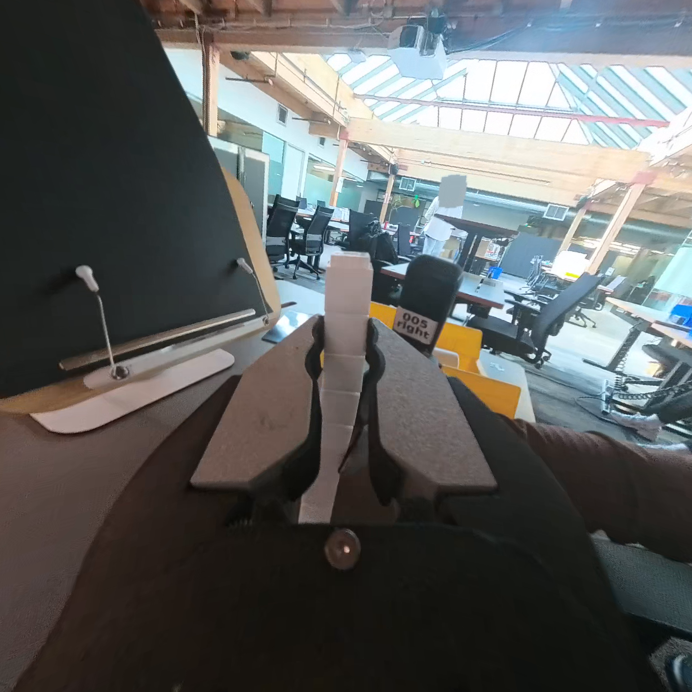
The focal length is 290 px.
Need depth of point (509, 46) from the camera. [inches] 123.5 inches.
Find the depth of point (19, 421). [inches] 11.2 inches.
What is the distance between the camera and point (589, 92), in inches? 172.8 inches.
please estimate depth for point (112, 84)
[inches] 11.8 inches.
